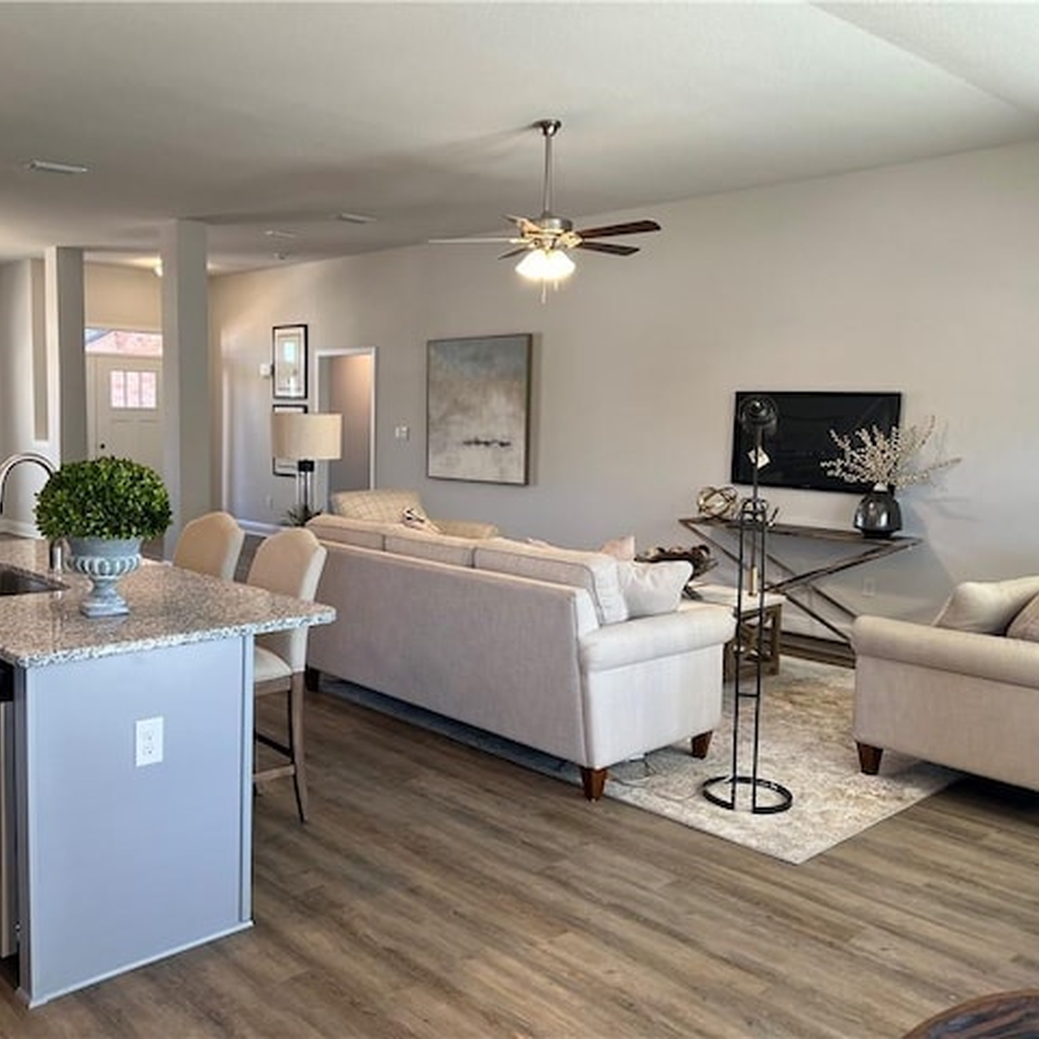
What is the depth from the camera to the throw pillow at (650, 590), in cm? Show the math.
Edges: (618, 573), (692, 573)
Actual span across the line of sight ≈ 29.8 cm
Apparent span = 692 - 618 = 74 px
Focal length ≈ 1000 px
Distance = focal length · actual span / apparent span = 1000 · 29.8 / 74 = 402.7 cm
